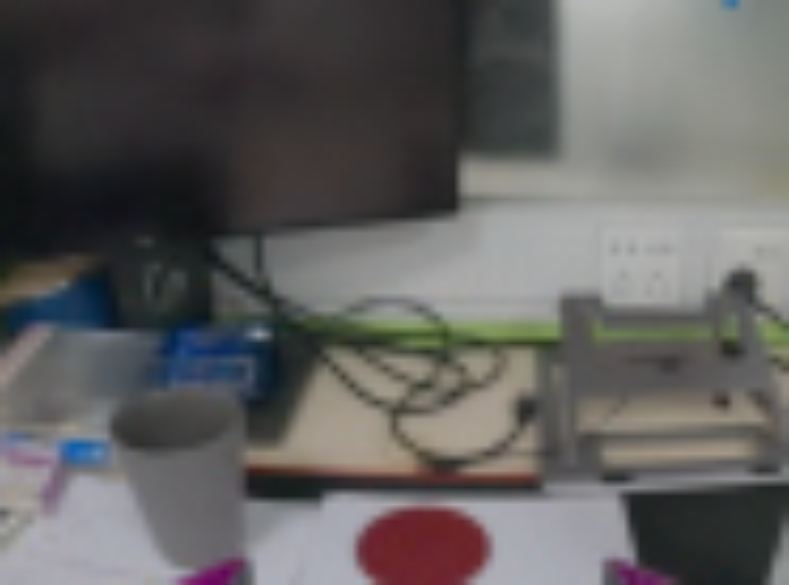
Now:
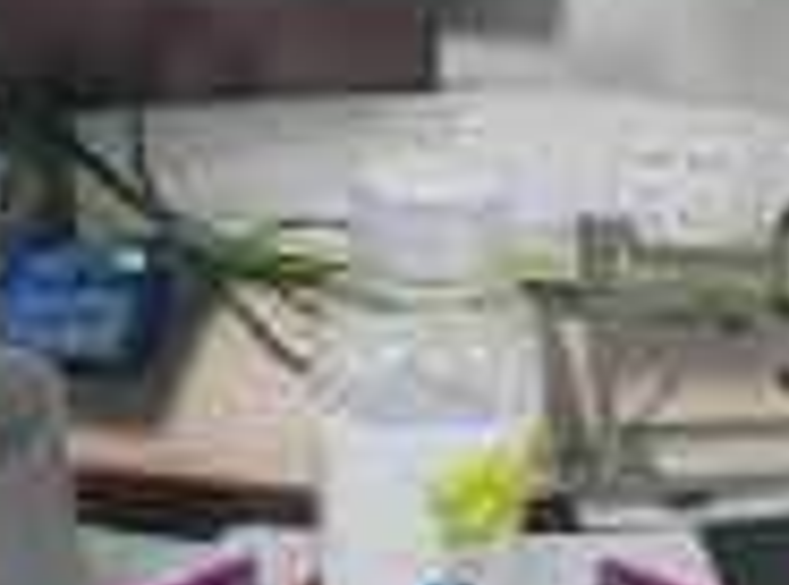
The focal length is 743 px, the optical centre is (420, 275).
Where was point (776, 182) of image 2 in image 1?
[718, 257]
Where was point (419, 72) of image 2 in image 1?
[446, 202]
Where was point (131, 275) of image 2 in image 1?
[258, 344]
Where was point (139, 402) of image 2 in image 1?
[267, 426]
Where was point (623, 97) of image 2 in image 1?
[597, 204]
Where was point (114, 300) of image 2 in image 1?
[247, 361]
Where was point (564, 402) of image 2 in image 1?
[549, 421]
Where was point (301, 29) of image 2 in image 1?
[365, 180]
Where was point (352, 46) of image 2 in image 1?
[399, 188]
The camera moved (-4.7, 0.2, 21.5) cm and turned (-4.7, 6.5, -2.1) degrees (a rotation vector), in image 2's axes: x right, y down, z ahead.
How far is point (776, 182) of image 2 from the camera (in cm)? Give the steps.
Same point in image 1: (718, 257)
Lens distortion: too large to triangulate
Depth ≈ 49.6 cm
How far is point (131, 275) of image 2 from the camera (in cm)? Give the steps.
Same point in image 1: (258, 344)
Lens distortion: too large to triangulate
Depth ≈ 41.9 cm
